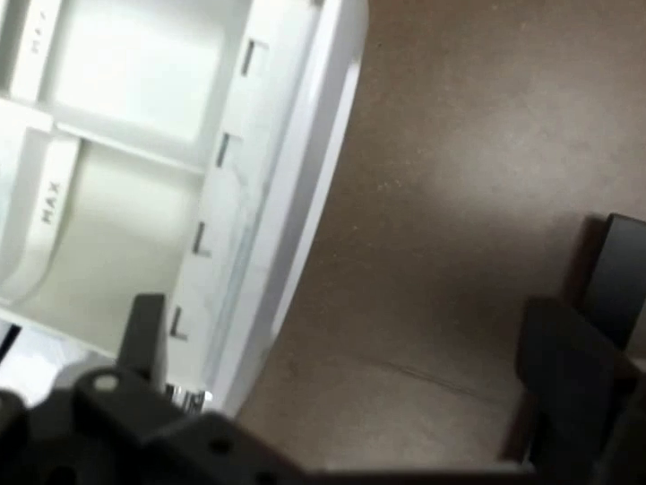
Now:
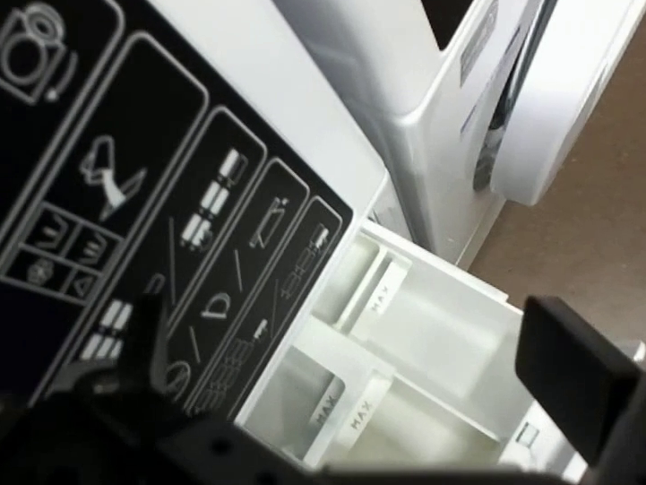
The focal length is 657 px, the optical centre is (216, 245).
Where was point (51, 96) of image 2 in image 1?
out of view
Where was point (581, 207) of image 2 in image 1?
out of view
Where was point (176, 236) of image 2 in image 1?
out of view
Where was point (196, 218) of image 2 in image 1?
out of view
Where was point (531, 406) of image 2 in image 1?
[244, 111]
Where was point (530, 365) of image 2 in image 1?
on the gripper
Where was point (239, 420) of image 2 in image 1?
out of view
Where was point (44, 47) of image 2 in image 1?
out of view
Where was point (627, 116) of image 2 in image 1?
out of view
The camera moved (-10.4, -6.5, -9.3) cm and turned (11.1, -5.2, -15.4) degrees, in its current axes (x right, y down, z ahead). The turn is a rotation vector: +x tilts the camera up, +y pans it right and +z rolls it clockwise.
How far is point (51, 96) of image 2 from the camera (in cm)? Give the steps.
Same point in image 1: out of view, so can't triangulate
Depth ≈ 13.5 cm
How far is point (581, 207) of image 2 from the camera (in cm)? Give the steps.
Same point in image 1: out of view, so can't triangulate
Depth ≈ 110.8 cm
